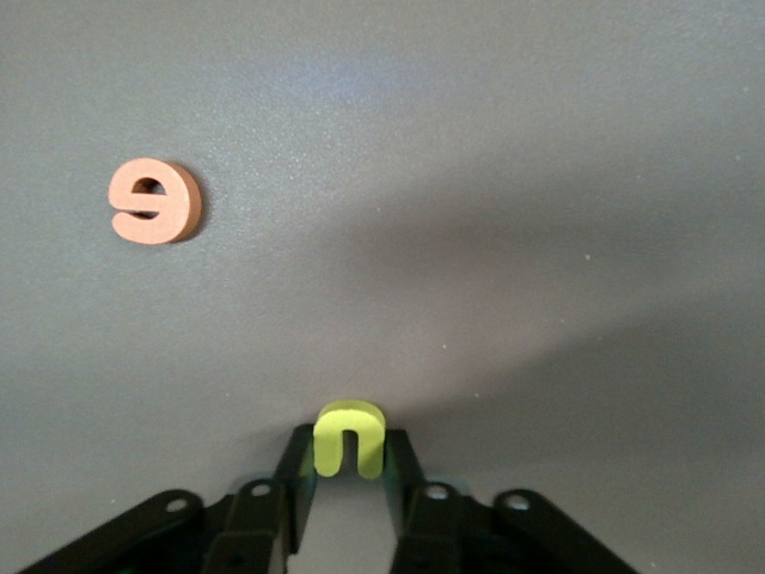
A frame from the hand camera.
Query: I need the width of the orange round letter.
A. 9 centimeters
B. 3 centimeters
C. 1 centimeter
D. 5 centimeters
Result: B.
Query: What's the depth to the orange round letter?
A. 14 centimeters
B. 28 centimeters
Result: A.
